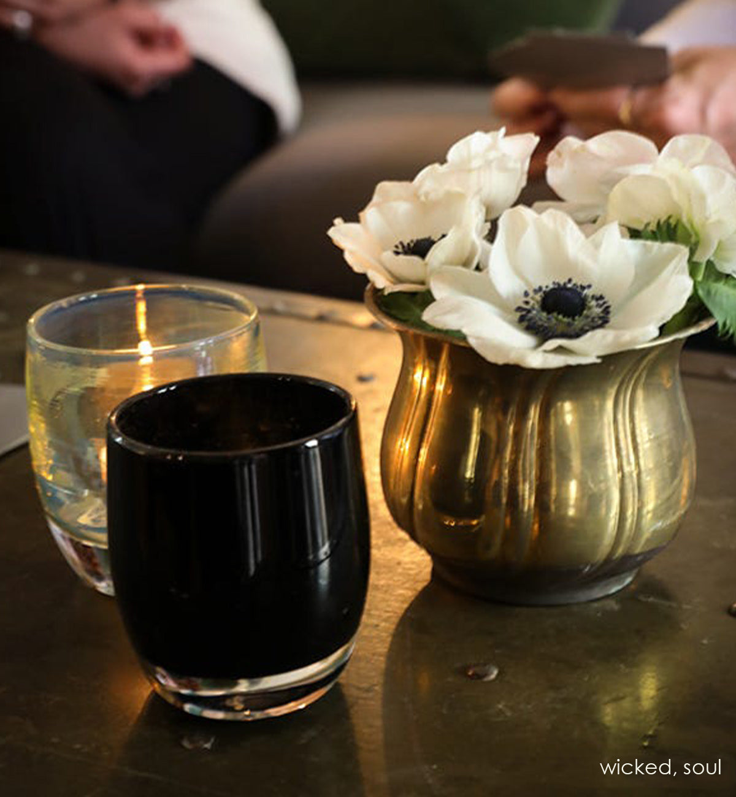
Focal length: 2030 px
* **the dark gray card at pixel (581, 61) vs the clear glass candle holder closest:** clear glass candle holder
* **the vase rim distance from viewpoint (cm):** 68.3
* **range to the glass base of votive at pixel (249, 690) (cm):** 65.3
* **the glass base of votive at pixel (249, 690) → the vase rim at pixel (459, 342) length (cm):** 13.5
